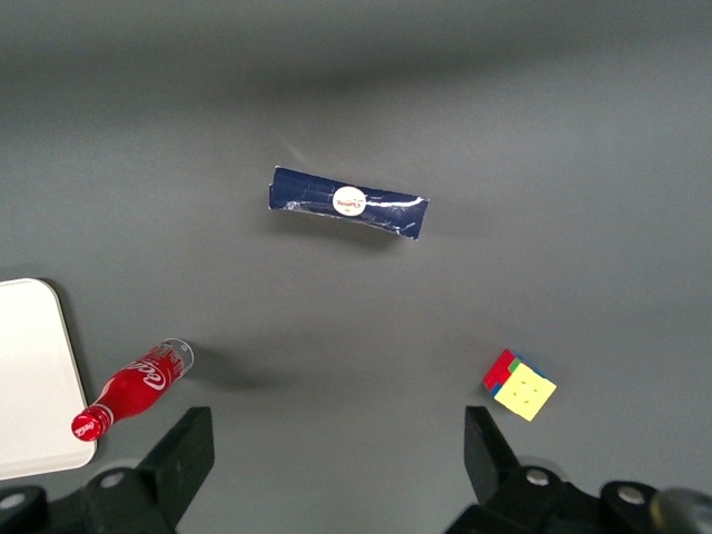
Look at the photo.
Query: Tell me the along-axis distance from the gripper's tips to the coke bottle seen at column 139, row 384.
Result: 0.291 meters.
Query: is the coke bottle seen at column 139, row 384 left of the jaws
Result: Yes.
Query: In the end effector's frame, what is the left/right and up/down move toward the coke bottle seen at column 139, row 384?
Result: 0.231 meters left, then 0.111 meters down.
